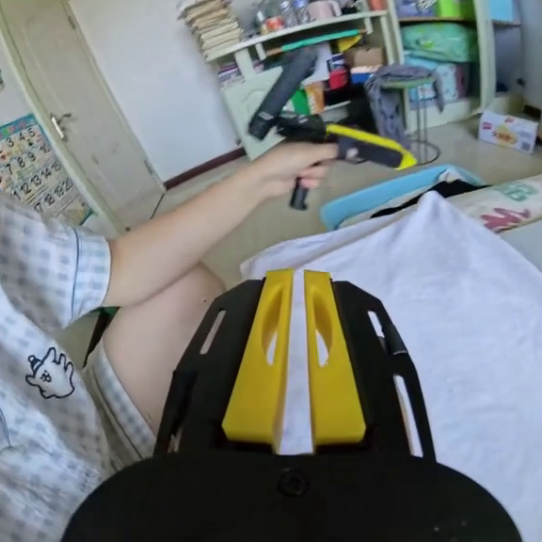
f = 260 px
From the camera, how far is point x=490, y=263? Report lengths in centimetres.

Maybe 43.8 cm.

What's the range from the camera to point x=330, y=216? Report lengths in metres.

1.464 m or so.

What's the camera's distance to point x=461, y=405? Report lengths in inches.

It's about 12.3 in away.

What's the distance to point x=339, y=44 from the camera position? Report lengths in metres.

Maybe 2.286 m.

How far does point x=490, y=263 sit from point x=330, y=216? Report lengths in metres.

1.074 m or so.

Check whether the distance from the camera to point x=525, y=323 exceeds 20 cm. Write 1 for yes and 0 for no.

1

